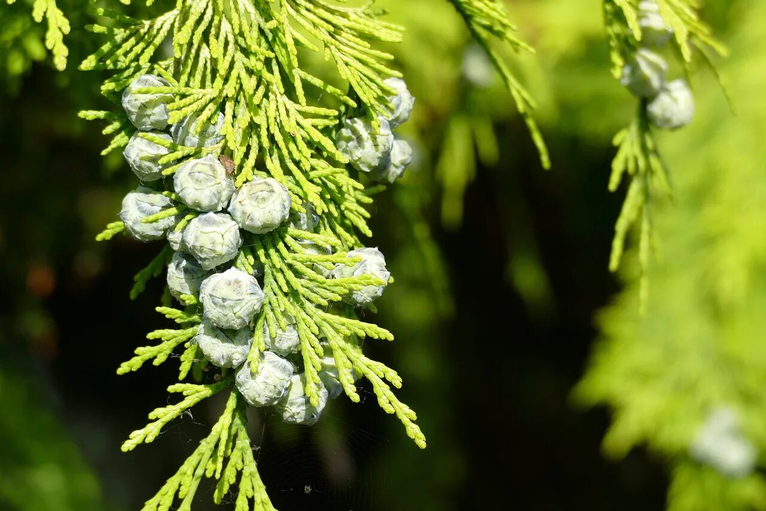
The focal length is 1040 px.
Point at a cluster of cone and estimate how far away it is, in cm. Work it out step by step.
Pixel: (224, 246)
Edge pixels: (131, 84), (319, 415)
Size in pixels = √((319 - 131)² + (415 - 84)²) = 381 px
Actual size ≈ 5.7 cm
Distance from the camera = focal length × actual size / size in pixels = 1040 × 5.7 / 381 = 15.6 cm
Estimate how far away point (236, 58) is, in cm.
16.3
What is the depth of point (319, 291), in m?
0.160
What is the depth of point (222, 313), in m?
0.152
